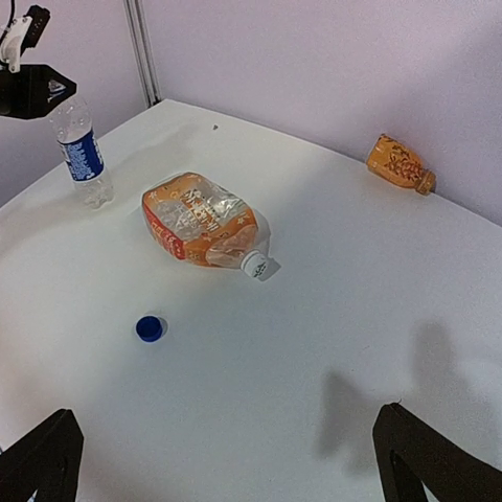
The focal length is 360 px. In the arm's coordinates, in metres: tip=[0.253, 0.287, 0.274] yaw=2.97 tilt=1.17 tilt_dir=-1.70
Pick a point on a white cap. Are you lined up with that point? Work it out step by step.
White cap: at (255, 264)
Where the gripper would land if lowered vertically: (257, 489)
Error right in the picture ≈ 0.015 m
Error up in the picture ≈ 0.246 m
Picture right, in the arm's axes = (cos(yaw), sin(yaw)) = (cos(2.97), sin(2.97)) = (-0.985, 0.171)
Picture up, in the arm's axes = (-sin(yaw), cos(yaw)) = (-0.171, -0.985)
Move = error right × picture right + error up × picture up = 0.015 × (-0.985, 0.171) + 0.246 × (-0.171, -0.985) = (-0.057, -0.240) m
Target = tip + move = (0.253, 0.287) + (-0.057, -0.240) = (0.196, 0.047) m
Length of the move = √((-0.057)² + (-0.240)²) = 0.247 m
Lined up (within 0.02 m)? 0.247 ≥ 0.02, so no
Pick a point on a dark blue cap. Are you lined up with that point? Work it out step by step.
Dark blue cap: at (149, 328)
Where the gripper would land if lowered vertically: (257, 489)
Error right in the picture ≈ -0.118 m
Error up in the picture ≈ 0.188 m
Picture right, in the arm's axes = (cos(yaw), sin(yaw)) = (cos(2.97), sin(2.97)) = (-0.985, 0.171)
Picture up, in the arm's axes = (-sin(yaw), cos(yaw)) = (-0.171, -0.985)
Move = error right × picture right + error up × picture up = -0.118 × (-0.985, 0.171) + 0.188 × (-0.171, -0.985) = (0.084, -0.205) m
Target = tip + move = (0.253, 0.287) + (0.084, -0.205) = (0.337, 0.082) m
Length of the move = √(0.084² + (-0.205)²) = 0.222 m
Lined up (within 0.02 m)? 0.222 ≥ 0.02, so no
